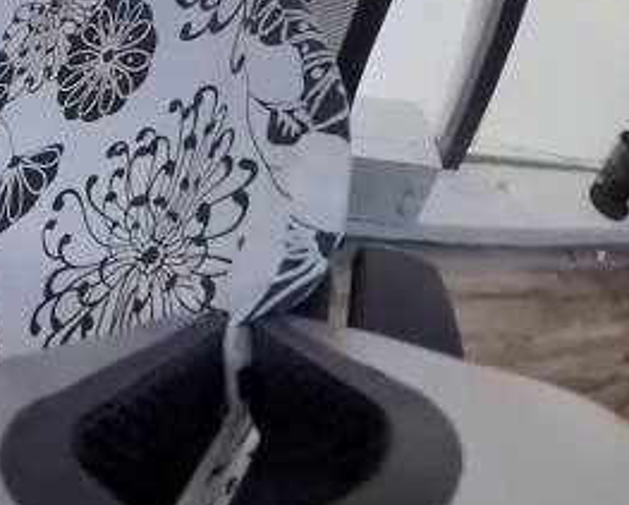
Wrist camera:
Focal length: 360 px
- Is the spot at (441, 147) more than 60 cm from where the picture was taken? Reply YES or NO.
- YES
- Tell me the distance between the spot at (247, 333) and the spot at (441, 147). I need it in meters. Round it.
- About 1.25 m, straight-line.
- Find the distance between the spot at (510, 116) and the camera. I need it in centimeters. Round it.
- Looks like 116 cm.
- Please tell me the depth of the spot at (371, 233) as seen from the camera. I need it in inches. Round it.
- 44 in.
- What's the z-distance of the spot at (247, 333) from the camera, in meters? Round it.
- It's about 0.11 m away.
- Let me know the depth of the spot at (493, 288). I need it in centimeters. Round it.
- It's roughly 111 cm from the lens.
